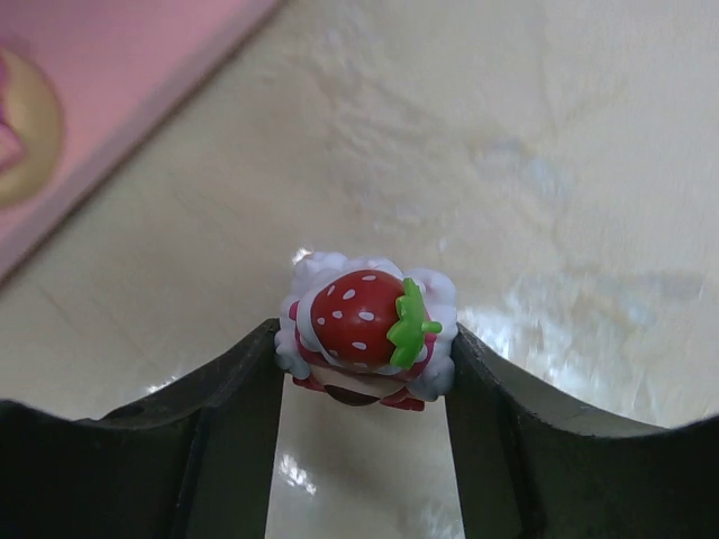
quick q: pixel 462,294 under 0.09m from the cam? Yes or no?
no
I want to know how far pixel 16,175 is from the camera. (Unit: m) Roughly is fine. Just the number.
0.15
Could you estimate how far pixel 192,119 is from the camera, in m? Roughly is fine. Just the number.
0.20
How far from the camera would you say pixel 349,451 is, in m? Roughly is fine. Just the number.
0.18
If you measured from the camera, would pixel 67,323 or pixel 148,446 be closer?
pixel 148,446
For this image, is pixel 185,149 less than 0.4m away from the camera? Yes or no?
yes
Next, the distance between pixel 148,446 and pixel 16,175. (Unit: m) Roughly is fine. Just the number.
0.15
